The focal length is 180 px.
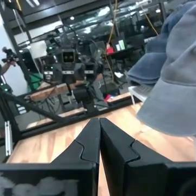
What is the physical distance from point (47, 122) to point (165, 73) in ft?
2.267

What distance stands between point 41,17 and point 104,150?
4.247 m

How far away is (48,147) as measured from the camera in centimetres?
67.4

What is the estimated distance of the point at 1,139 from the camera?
832 mm

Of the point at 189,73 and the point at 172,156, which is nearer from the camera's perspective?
the point at 189,73

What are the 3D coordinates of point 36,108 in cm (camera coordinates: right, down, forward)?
(-28.5, 4.9, 80.5)

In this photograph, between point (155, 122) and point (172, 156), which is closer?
point (155, 122)

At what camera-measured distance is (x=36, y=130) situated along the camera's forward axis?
2.694 ft

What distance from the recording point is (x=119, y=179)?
0.070 metres

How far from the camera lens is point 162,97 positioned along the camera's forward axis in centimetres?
29.0

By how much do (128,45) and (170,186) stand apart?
4.316m

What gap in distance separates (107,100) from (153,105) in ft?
2.054

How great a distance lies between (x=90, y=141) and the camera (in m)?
0.073

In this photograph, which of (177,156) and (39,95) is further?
(39,95)

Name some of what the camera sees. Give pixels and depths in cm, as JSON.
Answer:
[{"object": "blue cap", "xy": [158, 51], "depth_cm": 43.0}]

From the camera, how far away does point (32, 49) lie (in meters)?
2.702

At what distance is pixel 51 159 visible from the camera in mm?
589

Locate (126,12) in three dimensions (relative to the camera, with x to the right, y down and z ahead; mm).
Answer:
(662, -2016, 4183)
